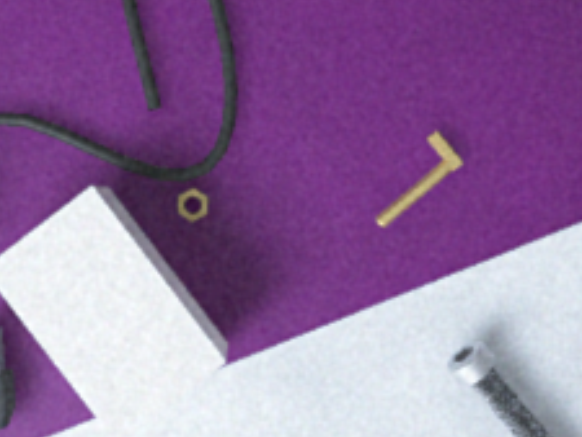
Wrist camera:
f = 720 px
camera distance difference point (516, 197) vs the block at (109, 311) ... 3.8 cm
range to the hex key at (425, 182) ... 25.0 cm
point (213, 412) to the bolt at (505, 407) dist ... 9.9 cm
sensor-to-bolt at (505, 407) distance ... 24.7 cm
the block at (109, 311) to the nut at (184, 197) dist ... 4.8 cm
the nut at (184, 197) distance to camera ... 24.3 cm
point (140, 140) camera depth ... 24.6 cm
